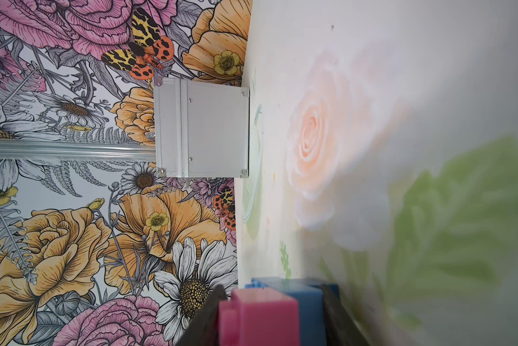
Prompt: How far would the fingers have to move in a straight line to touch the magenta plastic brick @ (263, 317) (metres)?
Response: 0.032

